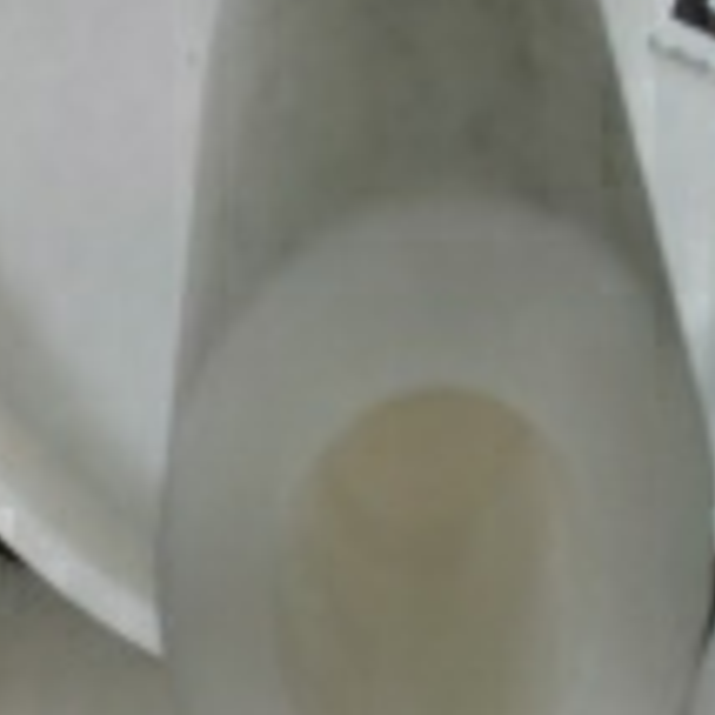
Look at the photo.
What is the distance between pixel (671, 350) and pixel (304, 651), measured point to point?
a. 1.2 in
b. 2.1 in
a
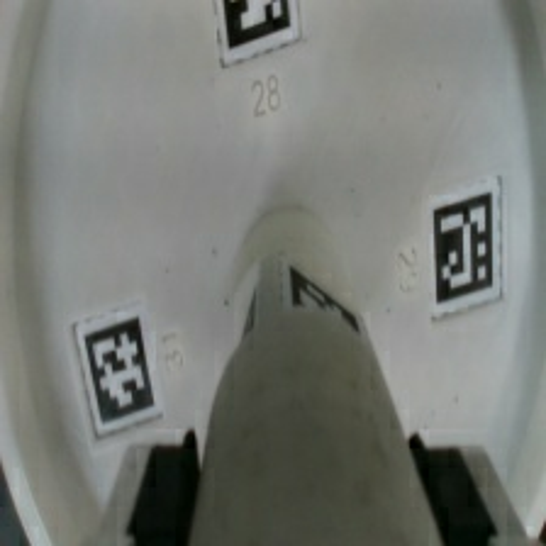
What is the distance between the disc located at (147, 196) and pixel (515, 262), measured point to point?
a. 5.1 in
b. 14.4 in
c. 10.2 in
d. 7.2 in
a
